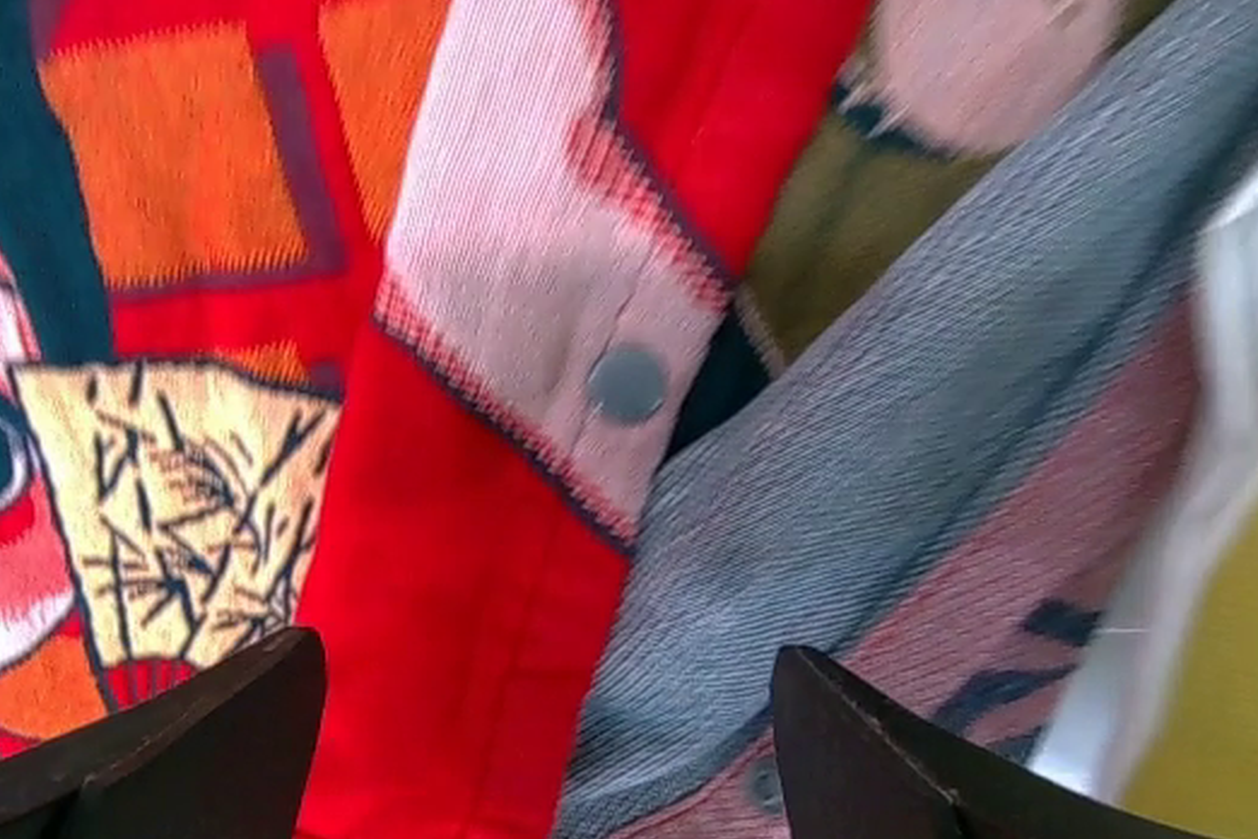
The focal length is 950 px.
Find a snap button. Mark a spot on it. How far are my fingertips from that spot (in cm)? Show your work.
Where the fingertips would meet: pixel (542, 659), depth ≈ 14.9 cm
Snap button: pixel (627, 384), depth ≈ 17.3 cm
Forward = object depth − fingertip depth = 17.3 − 14.9 = 2.4 cm
Right of the fingertips ≈ 1.5 cm
Down from the fingertips ≈ -4.8 cm
Straight-line distance = √(forward² + right² + down²) = √(2.4² + 1.5² + (-4.8)²) = 5.6 cm
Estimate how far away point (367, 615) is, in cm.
18.7
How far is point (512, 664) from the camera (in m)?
0.188
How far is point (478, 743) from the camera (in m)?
0.192
